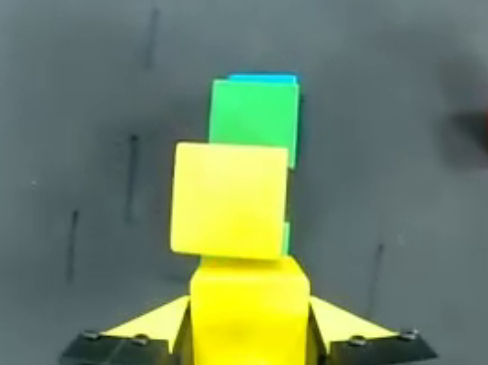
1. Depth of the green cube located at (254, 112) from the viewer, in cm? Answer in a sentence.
The camera sees the green cube located at (254, 112) at a depth of 13.3 cm.
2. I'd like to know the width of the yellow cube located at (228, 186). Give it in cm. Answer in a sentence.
To grasp the yellow cube located at (228, 186), the gripper must open about 3.0 cm.
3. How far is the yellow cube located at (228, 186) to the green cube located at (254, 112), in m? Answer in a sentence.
A straight line from the yellow cube located at (228, 186) to the green cube located at (254, 112) would be 0.039 m long.
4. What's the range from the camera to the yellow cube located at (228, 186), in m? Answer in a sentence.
From the viewpoint of this photo, the yellow cube located at (228, 186) is 0.103 m away.
